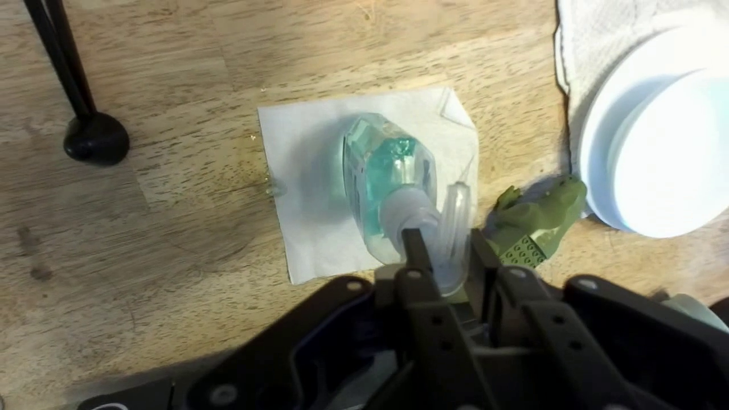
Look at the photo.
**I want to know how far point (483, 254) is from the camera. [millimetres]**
It's about 142 millimetres away.

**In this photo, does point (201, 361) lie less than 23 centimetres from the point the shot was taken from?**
nope

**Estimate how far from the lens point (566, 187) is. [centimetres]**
Around 33.1 centimetres.

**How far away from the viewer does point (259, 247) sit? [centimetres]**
33.1 centimetres from the camera.

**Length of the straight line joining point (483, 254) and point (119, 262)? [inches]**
About 11.2 inches.

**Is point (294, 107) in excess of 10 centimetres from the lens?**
yep

